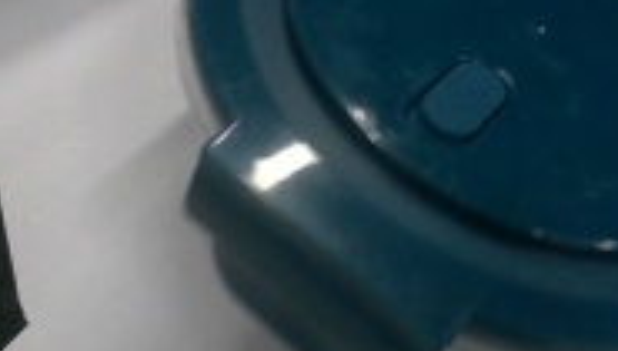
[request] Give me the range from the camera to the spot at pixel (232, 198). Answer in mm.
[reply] 121 mm
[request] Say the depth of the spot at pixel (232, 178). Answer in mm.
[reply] 120 mm
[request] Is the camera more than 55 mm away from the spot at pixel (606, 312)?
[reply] yes
